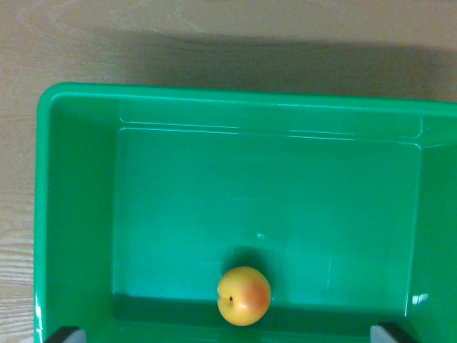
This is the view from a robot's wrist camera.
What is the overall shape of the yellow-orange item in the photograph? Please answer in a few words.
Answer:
Roughly round
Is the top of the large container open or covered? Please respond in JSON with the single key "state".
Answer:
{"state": "open"}
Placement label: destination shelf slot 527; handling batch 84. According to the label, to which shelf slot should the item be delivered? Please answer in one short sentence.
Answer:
The item should be delivered to shelf slot 527.
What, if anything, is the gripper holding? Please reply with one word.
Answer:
Nothing
how wide would u say the single fruit at pixel [244, 296] is
Answer:
5.7 centimetres
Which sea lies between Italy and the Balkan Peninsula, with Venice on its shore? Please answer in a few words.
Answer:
The Adriatic Sea
